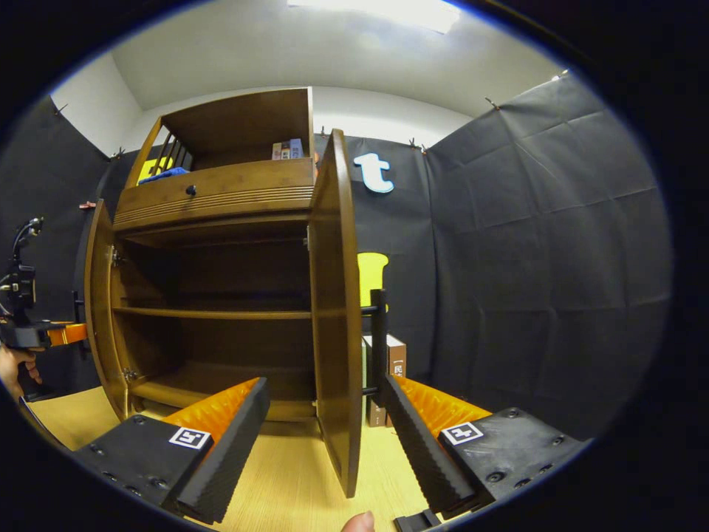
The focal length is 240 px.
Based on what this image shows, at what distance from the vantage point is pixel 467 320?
0.958 meters

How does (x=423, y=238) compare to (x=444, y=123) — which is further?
(x=444, y=123)

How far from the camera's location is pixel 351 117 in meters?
1.440

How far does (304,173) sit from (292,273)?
386 millimetres

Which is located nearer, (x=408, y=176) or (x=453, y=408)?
(x=453, y=408)

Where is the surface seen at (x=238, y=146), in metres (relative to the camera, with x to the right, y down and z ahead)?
(-0.501, -0.622, 0.850)

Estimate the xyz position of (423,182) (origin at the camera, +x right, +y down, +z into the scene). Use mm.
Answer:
(407, -535, 1246)

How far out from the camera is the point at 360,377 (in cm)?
17.0

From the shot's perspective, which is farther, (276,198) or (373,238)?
(373,238)

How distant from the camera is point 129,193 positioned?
0.406 m

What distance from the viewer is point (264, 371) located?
718mm

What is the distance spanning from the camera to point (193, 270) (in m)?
0.685

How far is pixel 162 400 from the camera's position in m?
0.361

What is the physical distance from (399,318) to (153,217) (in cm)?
108.1

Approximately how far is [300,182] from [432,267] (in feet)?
2.893

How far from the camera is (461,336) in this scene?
3.185ft

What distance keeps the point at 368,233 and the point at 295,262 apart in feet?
1.592
